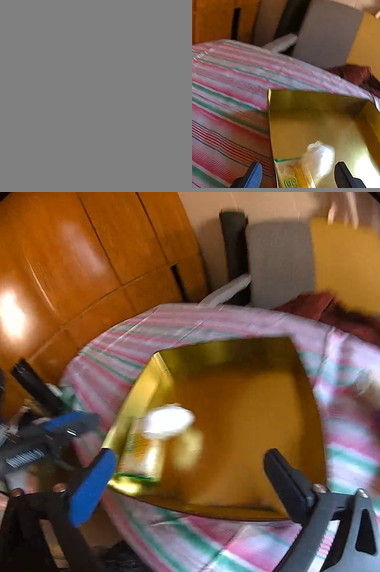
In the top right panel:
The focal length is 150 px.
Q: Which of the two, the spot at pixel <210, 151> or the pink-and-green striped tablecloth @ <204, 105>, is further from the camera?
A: pink-and-green striped tablecloth @ <204, 105>
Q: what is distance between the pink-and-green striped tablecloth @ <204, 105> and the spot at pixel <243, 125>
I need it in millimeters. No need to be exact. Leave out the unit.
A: 112
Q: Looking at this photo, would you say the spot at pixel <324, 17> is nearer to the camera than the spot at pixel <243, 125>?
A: no
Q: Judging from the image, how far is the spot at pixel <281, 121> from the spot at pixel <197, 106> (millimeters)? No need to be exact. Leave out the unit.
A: 195
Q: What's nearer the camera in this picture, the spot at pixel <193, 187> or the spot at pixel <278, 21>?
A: spot at pixel <193, 187>
